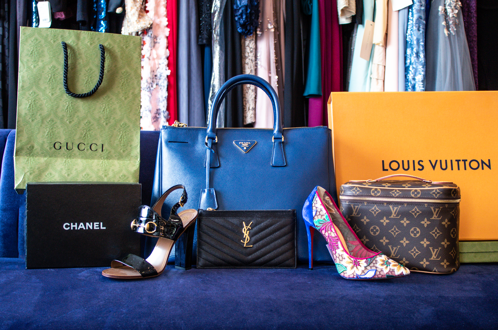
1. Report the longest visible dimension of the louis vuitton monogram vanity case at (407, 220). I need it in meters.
0.236
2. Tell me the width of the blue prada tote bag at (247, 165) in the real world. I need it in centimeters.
37.6
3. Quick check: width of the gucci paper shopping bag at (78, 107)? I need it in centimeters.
25.1
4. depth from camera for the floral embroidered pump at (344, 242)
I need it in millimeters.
637
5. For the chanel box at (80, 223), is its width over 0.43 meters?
Nope
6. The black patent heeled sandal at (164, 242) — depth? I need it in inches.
26.9
